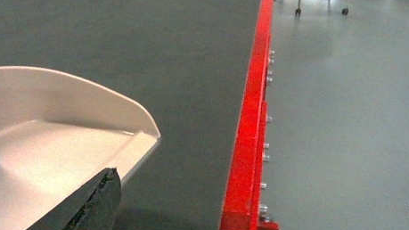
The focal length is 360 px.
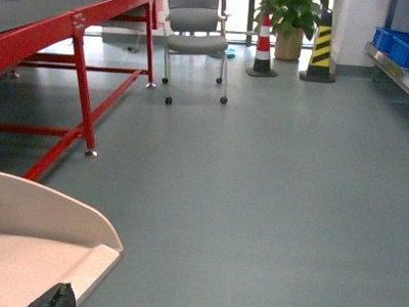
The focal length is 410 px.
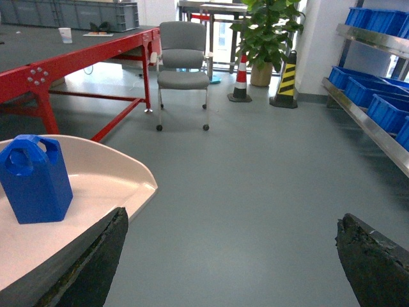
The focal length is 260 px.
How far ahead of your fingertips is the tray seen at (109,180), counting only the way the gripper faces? approx. 19.8 cm
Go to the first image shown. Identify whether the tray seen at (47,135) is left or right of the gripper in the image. left
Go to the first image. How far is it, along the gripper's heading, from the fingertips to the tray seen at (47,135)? approx. 19.5 cm
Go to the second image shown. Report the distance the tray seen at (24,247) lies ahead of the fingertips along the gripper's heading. approx. 18.5 cm
